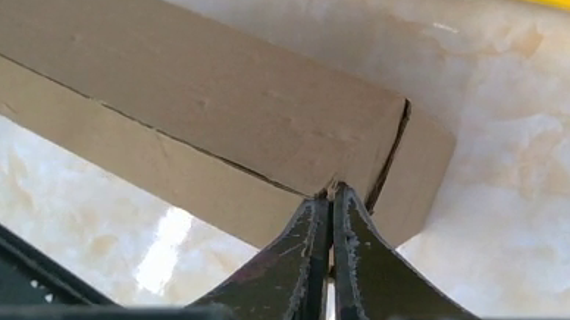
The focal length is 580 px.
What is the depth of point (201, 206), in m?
0.186
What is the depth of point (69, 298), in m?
0.414
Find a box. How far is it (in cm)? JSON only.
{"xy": [204, 115], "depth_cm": 17.8}
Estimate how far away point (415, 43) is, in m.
0.366
